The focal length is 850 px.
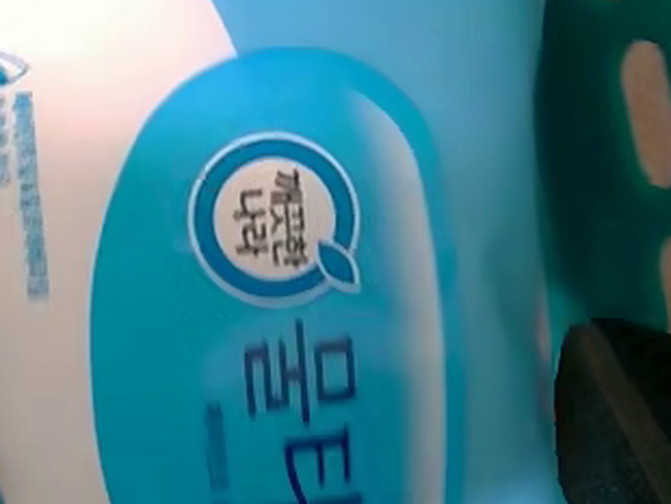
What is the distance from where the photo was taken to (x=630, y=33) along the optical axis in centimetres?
13.4

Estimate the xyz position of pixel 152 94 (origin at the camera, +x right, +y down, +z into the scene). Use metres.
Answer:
(-0.022, -0.019, 0.101)

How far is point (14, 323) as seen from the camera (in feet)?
0.338

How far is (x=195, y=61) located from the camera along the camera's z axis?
10.2 centimetres

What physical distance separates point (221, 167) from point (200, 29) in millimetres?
17

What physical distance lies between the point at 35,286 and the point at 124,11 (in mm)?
35

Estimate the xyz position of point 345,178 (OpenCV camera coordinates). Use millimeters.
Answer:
(1, -9, 106)

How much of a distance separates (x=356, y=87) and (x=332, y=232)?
1.8 centimetres

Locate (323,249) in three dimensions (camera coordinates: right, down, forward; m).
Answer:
(-0.002, 0.000, 0.106)

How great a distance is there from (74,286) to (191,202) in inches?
0.70

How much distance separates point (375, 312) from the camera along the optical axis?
0.109 metres

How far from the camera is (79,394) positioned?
0.342 feet

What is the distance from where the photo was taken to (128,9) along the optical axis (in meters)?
0.101

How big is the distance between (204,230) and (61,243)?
0.017 m

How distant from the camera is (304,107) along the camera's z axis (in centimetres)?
10.4

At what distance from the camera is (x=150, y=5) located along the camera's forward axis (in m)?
0.101

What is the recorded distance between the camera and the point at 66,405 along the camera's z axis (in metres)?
0.105

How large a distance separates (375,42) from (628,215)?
5.9 cm
